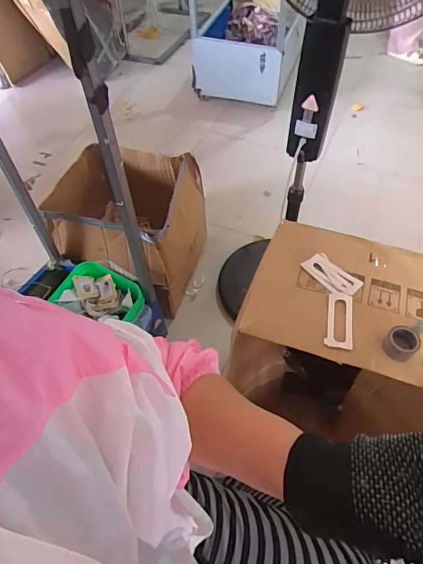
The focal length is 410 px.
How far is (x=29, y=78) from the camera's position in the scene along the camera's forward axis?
219.1 centimetres

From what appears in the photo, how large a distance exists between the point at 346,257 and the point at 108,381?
0.60 m

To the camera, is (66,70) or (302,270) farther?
(66,70)

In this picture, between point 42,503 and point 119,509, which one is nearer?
point 42,503

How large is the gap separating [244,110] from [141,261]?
137.0 cm

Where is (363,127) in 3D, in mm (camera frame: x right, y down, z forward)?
(709, -719, 1901)

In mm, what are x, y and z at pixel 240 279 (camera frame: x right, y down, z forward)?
(100, -7, 1397)

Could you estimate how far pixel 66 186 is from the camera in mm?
1240

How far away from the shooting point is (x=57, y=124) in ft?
6.88

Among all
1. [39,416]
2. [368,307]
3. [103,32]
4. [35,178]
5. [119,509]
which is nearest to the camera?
[39,416]

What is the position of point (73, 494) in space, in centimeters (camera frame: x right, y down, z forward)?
(-8.3, 12.8, 24.5)

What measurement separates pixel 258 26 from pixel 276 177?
1.00 meters

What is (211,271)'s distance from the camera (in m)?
1.44

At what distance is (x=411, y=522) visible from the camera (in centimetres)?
21.0

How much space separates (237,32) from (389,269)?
6.349 feet

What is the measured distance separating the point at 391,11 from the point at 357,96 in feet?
4.28

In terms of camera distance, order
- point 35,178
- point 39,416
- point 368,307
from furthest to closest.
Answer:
point 35,178, point 368,307, point 39,416

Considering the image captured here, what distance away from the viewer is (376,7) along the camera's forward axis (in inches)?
32.49

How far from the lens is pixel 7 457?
0.696 ft

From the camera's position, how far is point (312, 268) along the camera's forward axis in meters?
0.75

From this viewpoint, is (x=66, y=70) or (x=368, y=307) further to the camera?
(x=66, y=70)

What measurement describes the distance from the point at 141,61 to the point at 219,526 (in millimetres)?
2400

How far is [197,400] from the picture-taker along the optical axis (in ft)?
1.18
